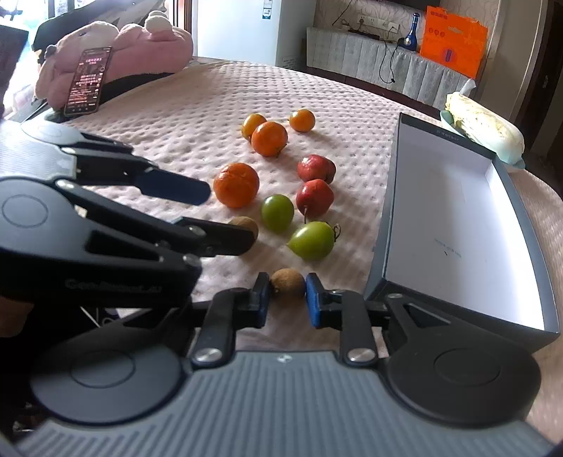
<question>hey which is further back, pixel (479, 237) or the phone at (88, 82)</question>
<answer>the phone at (88, 82)</answer>
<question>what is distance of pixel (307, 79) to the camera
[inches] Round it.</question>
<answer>21 inches</answer>
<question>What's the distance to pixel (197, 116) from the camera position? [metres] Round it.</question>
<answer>0.36 metres</answer>
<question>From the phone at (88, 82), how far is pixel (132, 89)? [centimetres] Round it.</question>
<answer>10 centimetres</answer>
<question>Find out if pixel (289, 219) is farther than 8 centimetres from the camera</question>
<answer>yes</answer>
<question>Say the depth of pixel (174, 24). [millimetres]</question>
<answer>1769 millimetres</answer>
